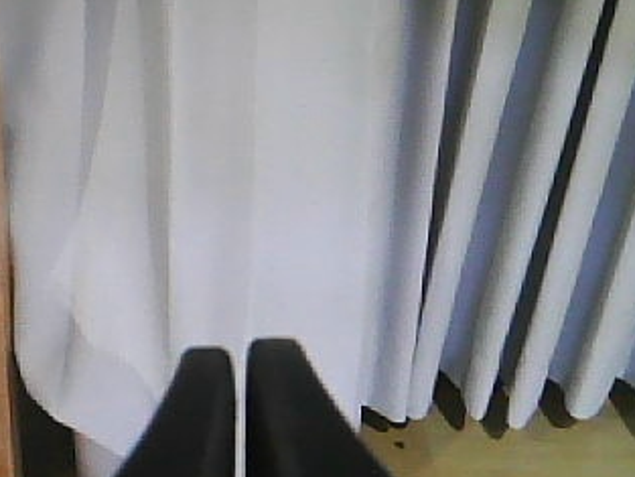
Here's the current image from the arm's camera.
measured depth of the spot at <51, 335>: 1085 mm
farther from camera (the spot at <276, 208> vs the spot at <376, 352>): the spot at <376, 352>
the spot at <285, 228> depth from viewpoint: 1090 mm
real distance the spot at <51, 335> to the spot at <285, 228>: 279 mm
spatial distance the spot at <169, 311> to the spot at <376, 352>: 379 mm
